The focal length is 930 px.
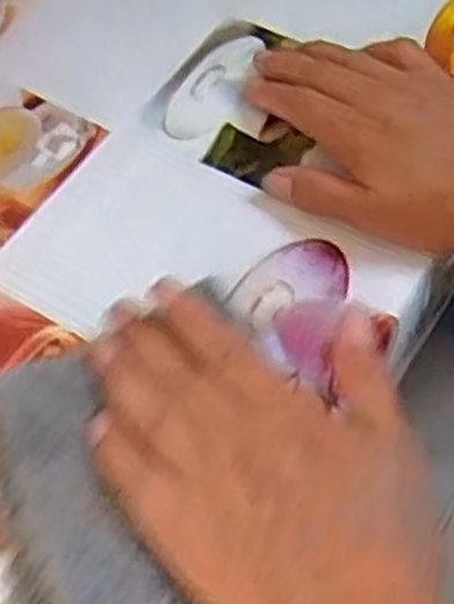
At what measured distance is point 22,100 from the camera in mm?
517

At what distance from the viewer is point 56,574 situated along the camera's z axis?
35.9 centimetres

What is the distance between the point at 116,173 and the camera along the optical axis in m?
0.478

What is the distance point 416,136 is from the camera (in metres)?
0.413

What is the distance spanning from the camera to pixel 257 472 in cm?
35.1

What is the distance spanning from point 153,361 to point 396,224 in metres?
0.124

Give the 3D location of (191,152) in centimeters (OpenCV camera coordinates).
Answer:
(-1.9, -7.8, 47.9)

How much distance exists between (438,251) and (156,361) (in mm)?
137

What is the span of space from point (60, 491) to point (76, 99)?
9.14 inches

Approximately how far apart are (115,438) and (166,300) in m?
0.060

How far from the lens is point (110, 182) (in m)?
0.476

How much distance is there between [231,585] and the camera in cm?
34.1

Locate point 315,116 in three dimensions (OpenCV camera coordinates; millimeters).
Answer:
(43, -91, 444)

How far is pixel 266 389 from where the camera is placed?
37.3 cm

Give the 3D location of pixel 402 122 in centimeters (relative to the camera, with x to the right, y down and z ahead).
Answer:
(8.1, -8.3, 41.8)

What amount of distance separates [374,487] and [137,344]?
0.117 m

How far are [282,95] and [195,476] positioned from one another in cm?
20.4

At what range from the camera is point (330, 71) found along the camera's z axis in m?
0.461
